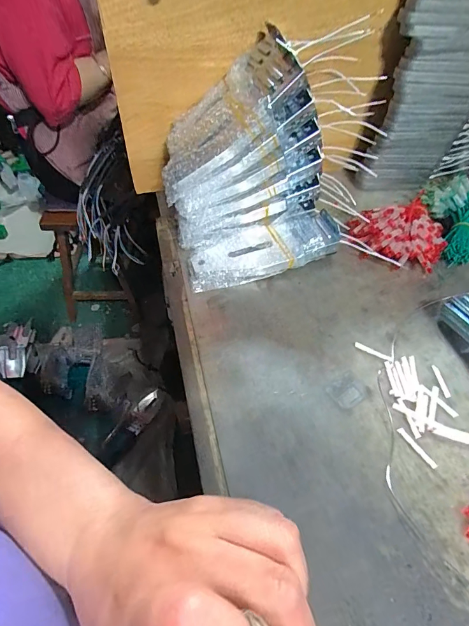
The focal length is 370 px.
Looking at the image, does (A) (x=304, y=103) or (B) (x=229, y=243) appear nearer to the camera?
(A) (x=304, y=103)

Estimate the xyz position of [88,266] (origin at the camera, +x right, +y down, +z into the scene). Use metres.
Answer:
(-0.605, -0.195, 1.530)

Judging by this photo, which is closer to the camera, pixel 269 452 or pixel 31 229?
pixel 269 452

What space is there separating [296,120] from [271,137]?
0.030 m

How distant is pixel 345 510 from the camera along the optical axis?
28.2 centimetres

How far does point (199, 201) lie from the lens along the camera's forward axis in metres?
0.427

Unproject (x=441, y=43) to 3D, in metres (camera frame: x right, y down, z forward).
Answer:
(0.235, -0.305, 0.417)

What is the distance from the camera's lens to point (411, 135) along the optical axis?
495mm

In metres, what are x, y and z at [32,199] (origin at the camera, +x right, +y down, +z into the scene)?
(-0.960, -0.542, 1.753)

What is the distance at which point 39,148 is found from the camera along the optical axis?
89.0 centimetres

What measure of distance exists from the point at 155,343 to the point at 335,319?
0.989 m

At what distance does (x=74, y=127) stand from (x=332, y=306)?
762mm

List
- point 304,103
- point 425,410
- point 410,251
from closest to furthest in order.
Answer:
point 425,410
point 304,103
point 410,251

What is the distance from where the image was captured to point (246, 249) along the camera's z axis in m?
0.445

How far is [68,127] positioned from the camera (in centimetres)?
84.7

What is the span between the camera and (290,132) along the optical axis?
396mm

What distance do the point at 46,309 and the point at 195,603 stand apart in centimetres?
152.0

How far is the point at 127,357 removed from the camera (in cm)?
123.0

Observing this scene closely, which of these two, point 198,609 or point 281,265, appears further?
point 281,265

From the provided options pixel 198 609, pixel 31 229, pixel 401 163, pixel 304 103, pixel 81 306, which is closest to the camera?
pixel 198 609

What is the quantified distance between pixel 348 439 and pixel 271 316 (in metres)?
0.150

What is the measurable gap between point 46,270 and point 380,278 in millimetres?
1495

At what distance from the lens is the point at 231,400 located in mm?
340
